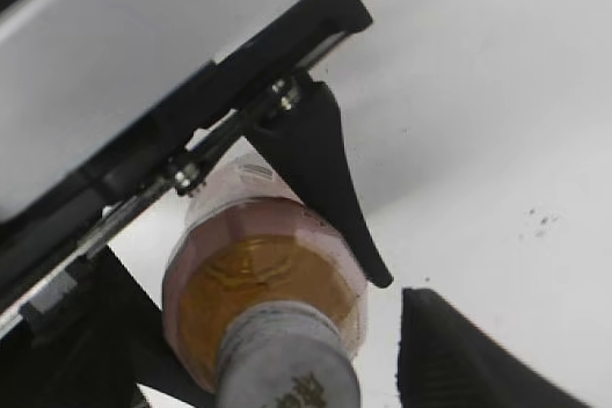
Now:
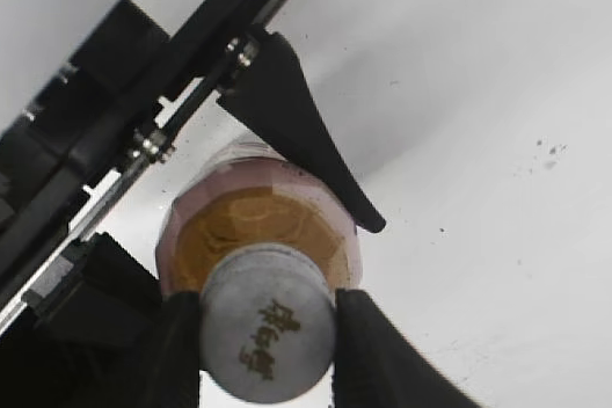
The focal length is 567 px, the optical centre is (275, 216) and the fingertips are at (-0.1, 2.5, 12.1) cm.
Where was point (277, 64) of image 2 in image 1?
[320, 116]
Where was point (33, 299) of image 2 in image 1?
[30, 314]
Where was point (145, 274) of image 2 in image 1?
[146, 299]
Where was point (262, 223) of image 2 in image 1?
[281, 272]
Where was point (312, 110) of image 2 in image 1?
[344, 167]
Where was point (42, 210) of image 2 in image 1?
[58, 227]
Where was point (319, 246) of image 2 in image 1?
[335, 303]
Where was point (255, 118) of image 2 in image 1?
[286, 164]
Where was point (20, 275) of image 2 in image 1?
[19, 286]
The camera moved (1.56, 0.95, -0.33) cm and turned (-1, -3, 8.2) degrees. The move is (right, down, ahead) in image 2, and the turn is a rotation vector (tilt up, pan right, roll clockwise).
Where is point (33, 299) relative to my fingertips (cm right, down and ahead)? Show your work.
In image 1: (30, 314)
Lens distortion: small
With the camera's turn undone = (30, 314) rotated by (1, 3, -8.2) degrees = (80, 333)
Parallax in x = 80 − 33 = 47 px
Pixels from centre = 80 − 275 = -195 px
Depth = (focal length × move right − pixels from centre × move ahead) ÷ parallax = (567 × 1.56 − (-195) × (-0.33)) ÷ 47 = (884.52 − 64.35) ÷ 47 = 820.17 ÷ 47 = 17.5 cm
Right of the camera = (x − centre x) × depth ÷ focal length = (33 − 275) × 17.5 ÷ 567 = -7.5 cm
Down from the camera = (y − centre y) × depth ÷ focal length = (299 − 216) × 17.5 ÷ 567 = 2.6 cm
Offset = (right, down, depth) − fingertips = (-7.5, 2.6, 17.5) − (-0.1, 2.5, 12.1) = (-7.4, 0.1, 5.4) cm
Between the fingers? no
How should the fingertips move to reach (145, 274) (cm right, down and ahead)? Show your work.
In image 1: (146, 299)
Lens distortion: small
With the camera's turn undone = (146, 299) rotated by (1, 3, -8.2) degrees = (189, 303)
Parallax in x = 189 − 145 = 44 px
Pixels from centre = 189 − 275 = -86 px
Depth = (focal length × move right − pixels from centre × move ahead) ÷ parallax = (567 × 1.56 − (-86) × (-0.33)) ÷ 44 = (884.52 − 28.38) ÷ 44 = 856.14 ÷ 44 = 19.5 cm
Right of the camera = (x − centre x) × depth ÷ focal length = (145 − 275) × 19.5 ÷ 567 = -4.5 cm
Down from the camera = (y − centre y) × depth ÷ focal length = (274 − 216) × 19.5 ÷ 567 = 2.0 cm
Offset = (right, down, depth) − fingertips = (-4.5, 2.0, 19.5) − (-0.1, 2.5, 12.1) = (-4.4, -0.5, 7.4) cm
Between the fingers? no
